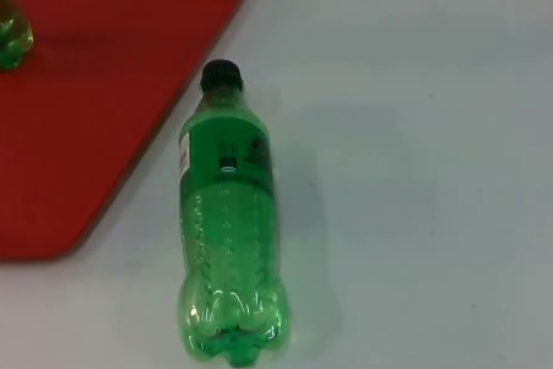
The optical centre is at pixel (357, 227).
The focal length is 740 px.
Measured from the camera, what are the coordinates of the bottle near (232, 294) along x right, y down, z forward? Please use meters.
(-0.071, 0.038, 0.422)

